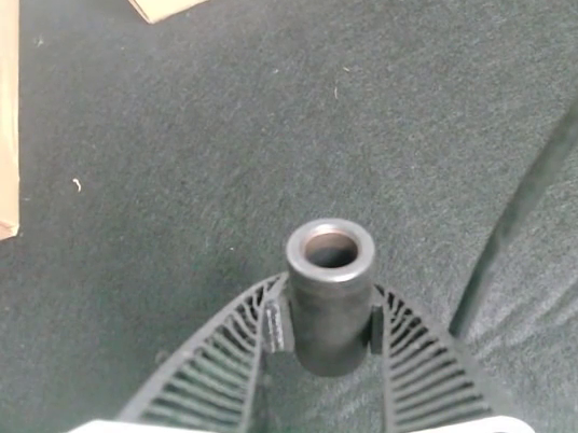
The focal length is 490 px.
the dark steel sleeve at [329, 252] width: 18 mm.
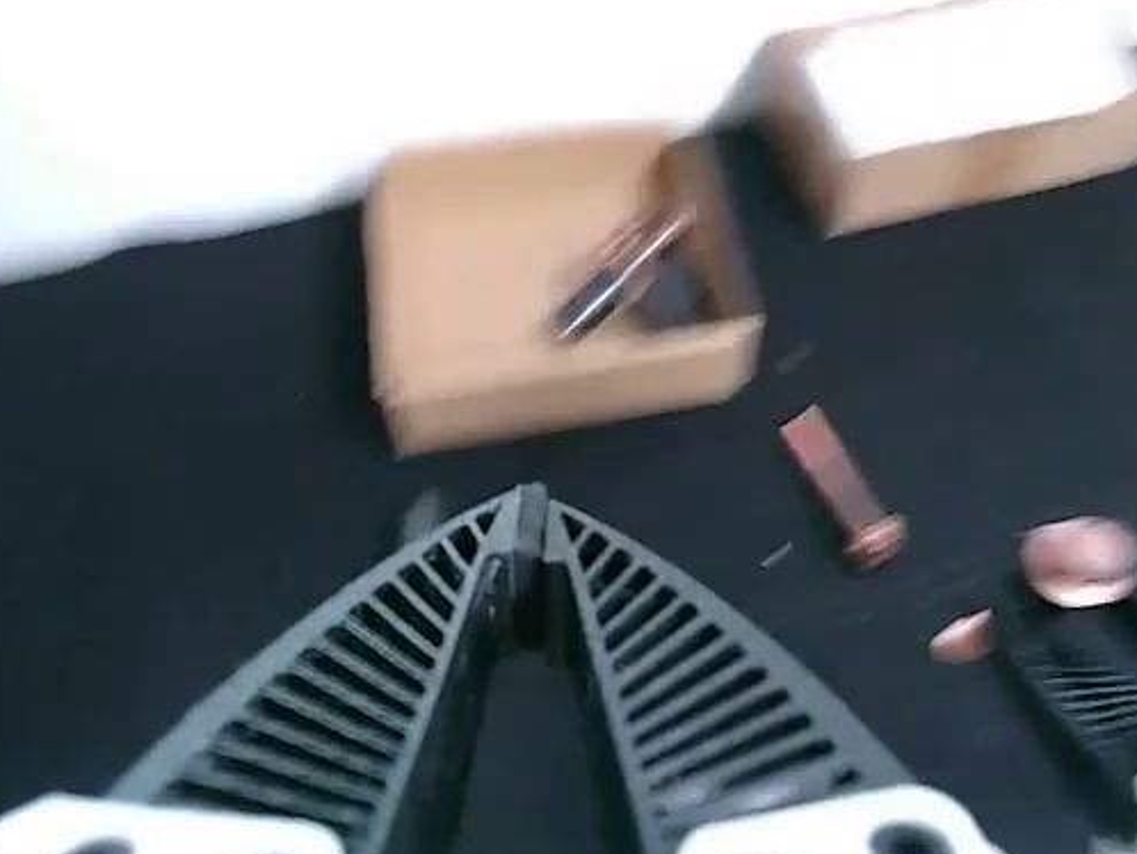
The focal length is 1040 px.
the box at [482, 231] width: 178 mm.
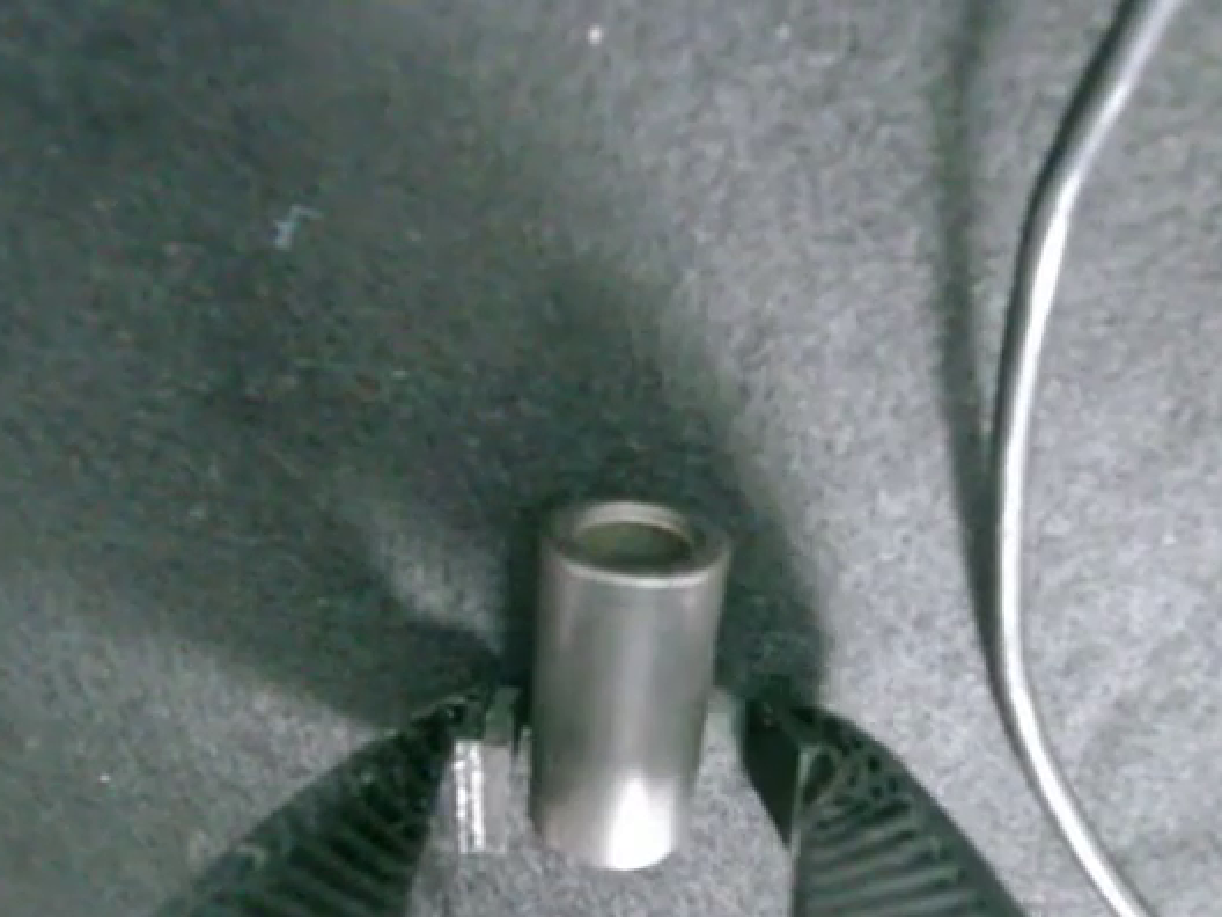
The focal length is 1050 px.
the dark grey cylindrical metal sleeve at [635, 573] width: 22 mm.
